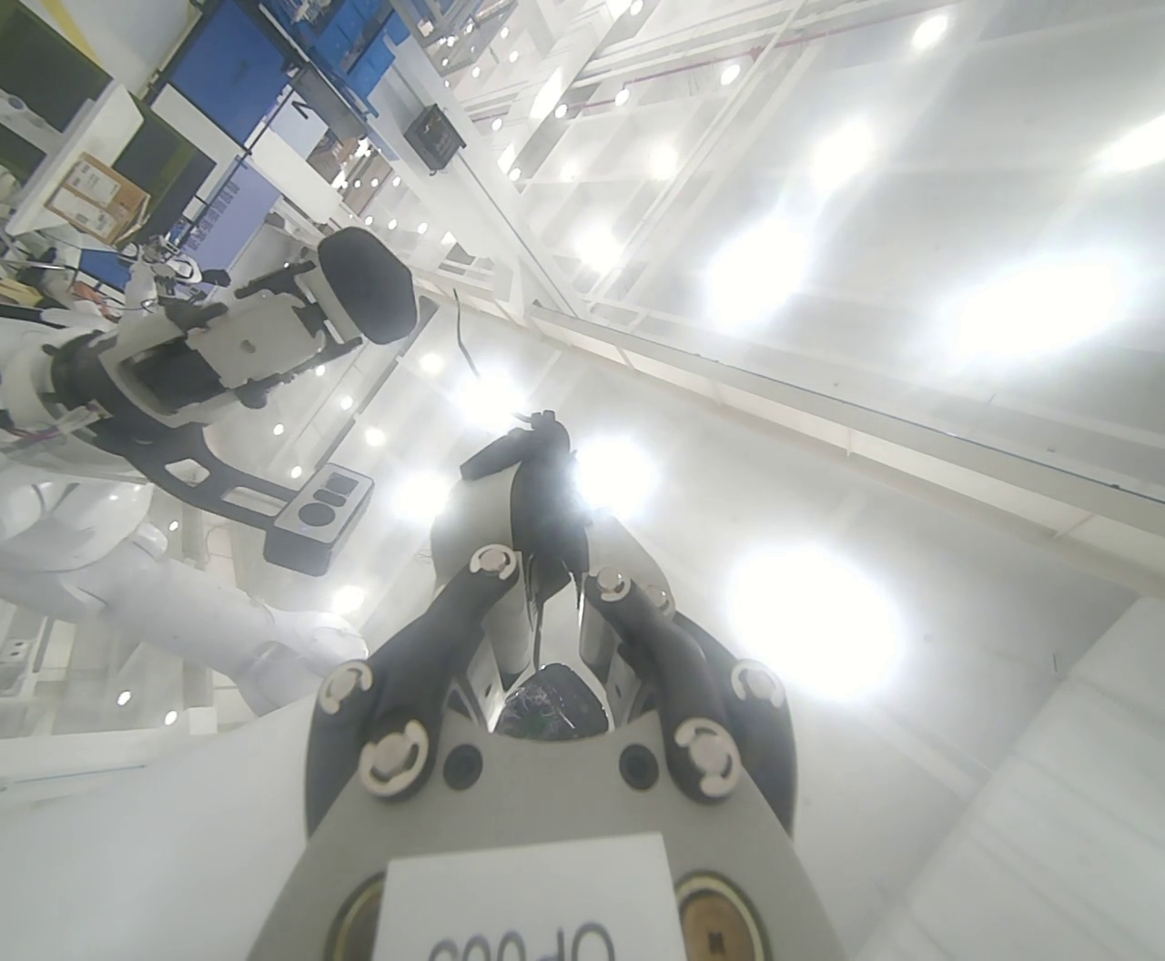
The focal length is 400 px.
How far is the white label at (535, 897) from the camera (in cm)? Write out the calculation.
True size: about 3.7 cm
Edges: (384, 897), (674, 897)
Size in the image = 674 - 384 = 290 px
Depth = focal length * true size / size in the image = 400 * 3.7 / 290 = 5.1 cm
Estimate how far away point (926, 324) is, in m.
2.431
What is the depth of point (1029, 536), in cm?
192.2
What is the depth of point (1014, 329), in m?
1.811
